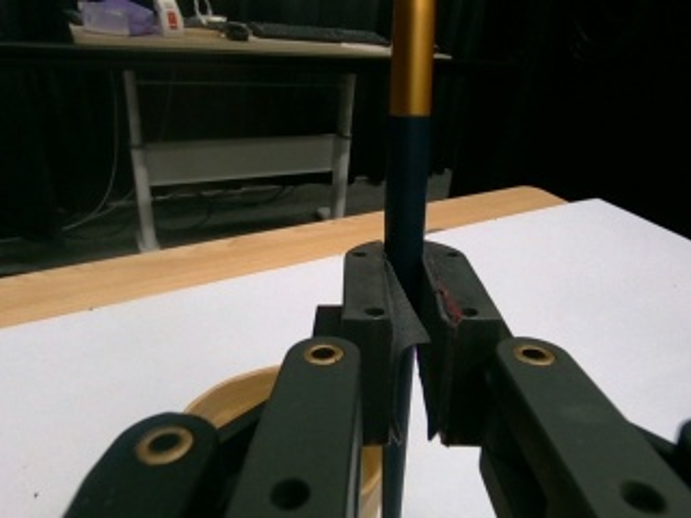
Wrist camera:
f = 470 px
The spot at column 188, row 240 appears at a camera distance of 172.9 cm.
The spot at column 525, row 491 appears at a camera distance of 6.5 cm.
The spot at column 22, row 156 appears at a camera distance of 128.8 cm.
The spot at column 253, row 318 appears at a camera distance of 33.4 cm.
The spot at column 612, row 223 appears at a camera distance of 54.7 cm.
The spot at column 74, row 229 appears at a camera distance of 174.1 cm.
